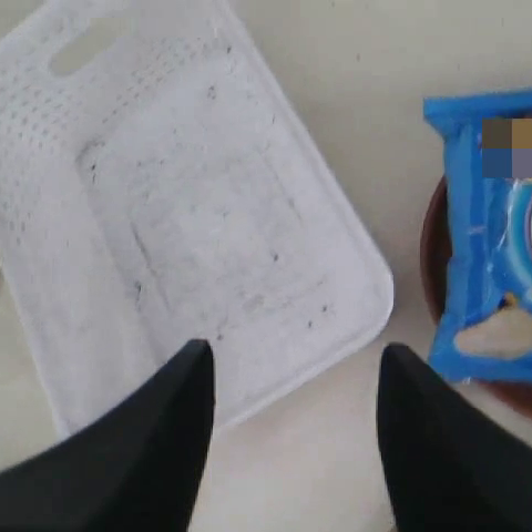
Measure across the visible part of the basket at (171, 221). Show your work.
True size: about 17.6 cm
Opposite edges: (0, 263), (317, 149)
Size in pixels = sqrt((317 - 0)^2 + (263 - 149)^2) = 337 px
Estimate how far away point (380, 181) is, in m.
0.296
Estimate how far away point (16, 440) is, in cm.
33.4
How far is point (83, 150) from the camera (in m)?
0.358
